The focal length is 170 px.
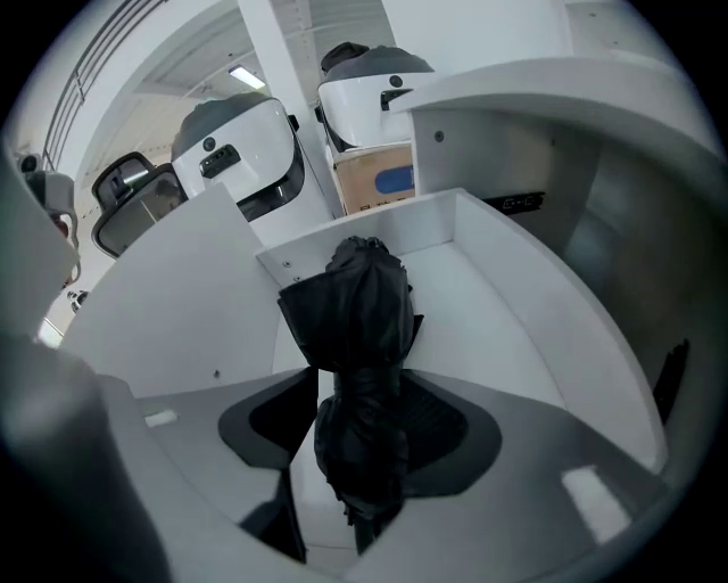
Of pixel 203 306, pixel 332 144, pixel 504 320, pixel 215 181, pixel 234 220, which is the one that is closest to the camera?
pixel 203 306

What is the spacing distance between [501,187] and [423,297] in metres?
0.237

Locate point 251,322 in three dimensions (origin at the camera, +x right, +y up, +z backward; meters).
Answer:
(-0.136, -0.043, -0.188)

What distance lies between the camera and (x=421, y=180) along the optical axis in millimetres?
203

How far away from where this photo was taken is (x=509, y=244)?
0.449 feet

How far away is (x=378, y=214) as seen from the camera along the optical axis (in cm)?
20.5

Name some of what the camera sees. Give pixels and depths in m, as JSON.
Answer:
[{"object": "open white drawer", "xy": [512, 313], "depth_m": 0.153}]

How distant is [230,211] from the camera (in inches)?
7.06

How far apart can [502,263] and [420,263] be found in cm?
10.6

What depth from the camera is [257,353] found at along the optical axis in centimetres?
18.4

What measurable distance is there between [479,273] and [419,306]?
3.76 inches

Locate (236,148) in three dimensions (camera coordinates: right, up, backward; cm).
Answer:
(-44.3, 48.9, -42.0)

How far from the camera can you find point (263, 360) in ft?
0.625

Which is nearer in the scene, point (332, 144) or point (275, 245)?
point (275, 245)

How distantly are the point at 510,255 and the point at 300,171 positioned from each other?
76.0cm

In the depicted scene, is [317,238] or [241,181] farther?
[241,181]

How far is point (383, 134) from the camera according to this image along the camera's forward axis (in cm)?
53.9

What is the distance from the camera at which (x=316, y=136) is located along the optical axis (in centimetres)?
79.4
